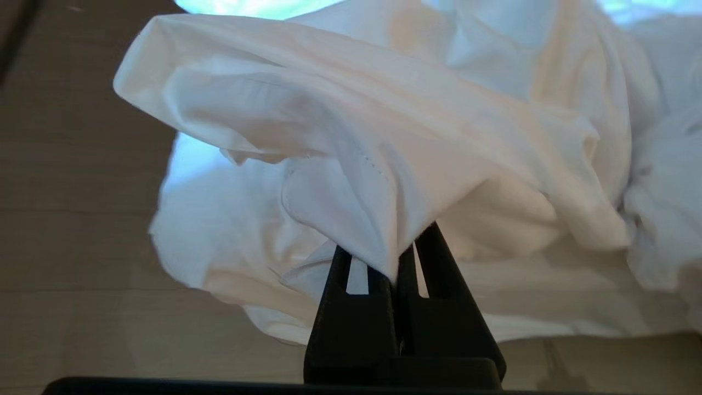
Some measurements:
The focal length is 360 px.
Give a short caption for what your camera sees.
Black gripper holding white cloth
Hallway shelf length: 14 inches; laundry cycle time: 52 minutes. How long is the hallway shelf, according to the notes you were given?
The hallway shelf is 14 inches long.
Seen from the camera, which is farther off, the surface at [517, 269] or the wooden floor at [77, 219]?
the wooden floor at [77, 219]
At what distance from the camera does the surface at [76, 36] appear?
approximately 108.8 centimeters
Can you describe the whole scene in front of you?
A black gripper reaches in from the bottom and pinches a fold of white fabric. More of the rumpled white fabric spreads behind it and off to the right. A brownish floor with faint plank lines shows around it.
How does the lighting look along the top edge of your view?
It is bright there, with a bluish-white glow on the fabric.
